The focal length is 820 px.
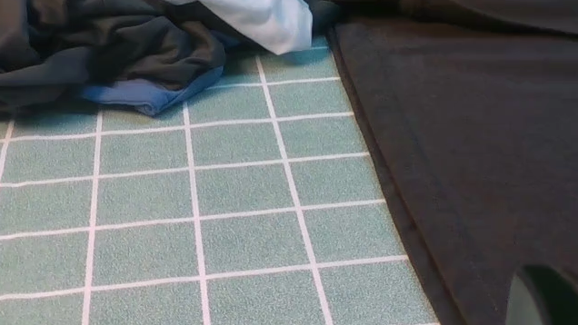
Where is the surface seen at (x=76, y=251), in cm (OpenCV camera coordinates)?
(-9.3, 3.9, 36.0)

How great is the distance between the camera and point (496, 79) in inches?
18.62

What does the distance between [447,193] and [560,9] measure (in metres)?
0.21

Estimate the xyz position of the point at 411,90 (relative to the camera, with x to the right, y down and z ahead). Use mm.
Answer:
(70, -41, 470)

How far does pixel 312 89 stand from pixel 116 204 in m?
0.14

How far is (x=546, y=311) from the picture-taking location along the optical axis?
4.07 inches

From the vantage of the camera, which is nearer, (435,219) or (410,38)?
(435,219)

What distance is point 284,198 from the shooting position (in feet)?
1.28

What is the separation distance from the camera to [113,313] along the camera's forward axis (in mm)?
331

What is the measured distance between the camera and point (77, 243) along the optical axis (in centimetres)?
36.5

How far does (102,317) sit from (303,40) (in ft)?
0.74

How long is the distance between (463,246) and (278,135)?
0.390 ft

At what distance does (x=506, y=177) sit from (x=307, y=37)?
0.15 m

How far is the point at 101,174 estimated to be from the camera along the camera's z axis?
40.6 cm

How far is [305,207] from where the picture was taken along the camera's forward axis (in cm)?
38.7

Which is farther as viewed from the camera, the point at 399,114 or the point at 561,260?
the point at 399,114

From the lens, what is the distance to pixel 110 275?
0.35 metres

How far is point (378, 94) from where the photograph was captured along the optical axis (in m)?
0.47

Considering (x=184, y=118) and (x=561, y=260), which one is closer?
(x=561, y=260)

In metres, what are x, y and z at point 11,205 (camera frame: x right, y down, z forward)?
(-0.132, 0.020, 0.387)

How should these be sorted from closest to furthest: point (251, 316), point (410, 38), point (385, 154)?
1. point (251, 316)
2. point (385, 154)
3. point (410, 38)

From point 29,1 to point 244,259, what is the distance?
18.6 cm

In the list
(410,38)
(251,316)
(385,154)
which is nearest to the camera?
(251,316)
